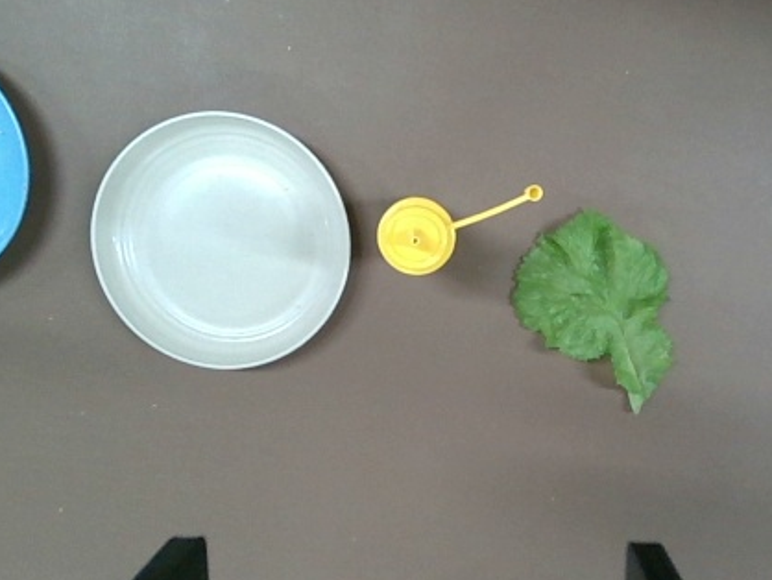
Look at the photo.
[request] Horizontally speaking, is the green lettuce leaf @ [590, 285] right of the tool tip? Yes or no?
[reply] Yes.
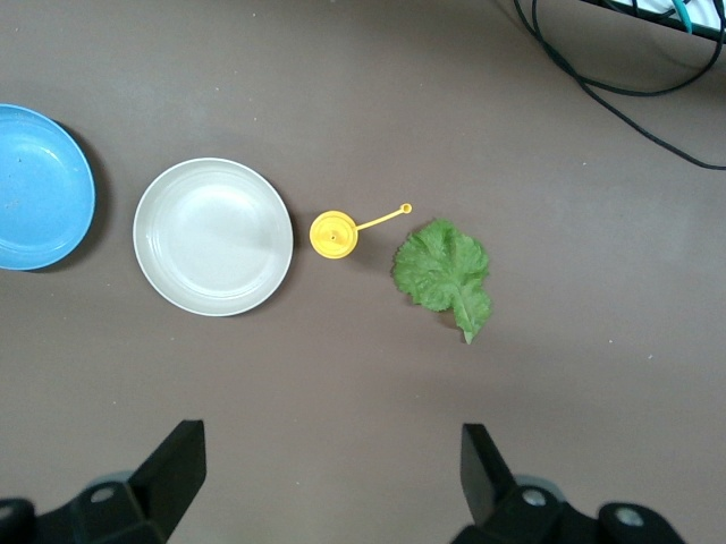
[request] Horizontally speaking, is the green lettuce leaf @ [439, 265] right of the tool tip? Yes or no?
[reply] Yes.
